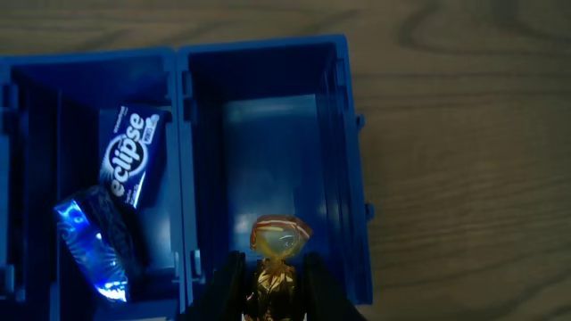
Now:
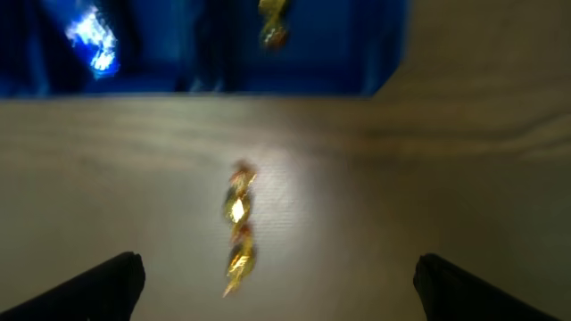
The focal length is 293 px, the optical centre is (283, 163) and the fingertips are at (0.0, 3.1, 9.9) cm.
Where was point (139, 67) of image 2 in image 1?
[145, 288]
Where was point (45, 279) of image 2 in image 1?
out of view
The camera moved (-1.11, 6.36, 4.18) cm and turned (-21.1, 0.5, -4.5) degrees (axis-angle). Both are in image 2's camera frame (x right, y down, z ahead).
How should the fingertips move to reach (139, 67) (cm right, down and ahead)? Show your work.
Same point in image 1: (145, 288)
Lens distortion: small
Corrected for the turn = (145, 288) rotated by (21.1, -0.5, 4.5) degrees = (148, 163)
Shift in y = 163 - 67 = 96 px
Pixels from centre = 163 - 163 = 0 px
Depth = (focal length · move down - pixels from centre · move ahead) / shift = (293 · 6.36 - 0 · 4.18) / 96 = (1863.48 - 0) / 96 = 1863.48 / 96 = 19.4 cm
Right of the camera = (x - centre x) · depth / focal length = (139 - 283) · 19.4 / 293 = -9.5 cm
Down from the camera = (y - centre y) · depth / focal length = (67 - 163) · 19.4 / 293 = -6.4 cm
From the fingertips = (right, down, depth) - fingertips = (-9.5, -6.4, 19.4) - (0.0, 3.1, 9.9) = (-9.5, -9.5, 9.5) cm
Would the fingertips close on that exact spot? no
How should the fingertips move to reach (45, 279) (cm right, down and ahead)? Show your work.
Same point in image 1: out of view, so can't triangulate
Estimated depth ≈ 24.8 cm
Right of the camera ≈ -20.3 cm
Down from the camera ≈ 9.9 cm
From the fingertips = (right, down, depth) - fingertips = (-20.3, 9.9, 24.8) - (0.0, 3.1, 9.9) = (-20.3, 6.8, 14.9) cm
Would the fingertips close on that exact spot? no
